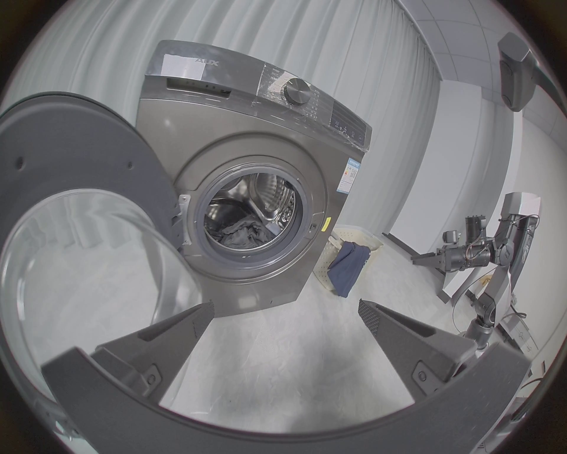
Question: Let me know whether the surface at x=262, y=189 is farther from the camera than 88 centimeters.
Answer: no

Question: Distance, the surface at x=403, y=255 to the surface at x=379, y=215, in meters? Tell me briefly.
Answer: distance from the surface at x=403, y=255 to the surface at x=379, y=215 is roughly 0.709 meters

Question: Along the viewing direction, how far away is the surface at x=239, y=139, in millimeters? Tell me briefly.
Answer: The surface at x=239, y=139 appears at a camera distance of 286 millimeters.

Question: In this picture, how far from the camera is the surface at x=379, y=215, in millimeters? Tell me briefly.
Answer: From the lens, the surface at x=379, y=215 is about 1854 millimeters away.

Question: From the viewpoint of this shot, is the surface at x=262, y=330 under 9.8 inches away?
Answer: no

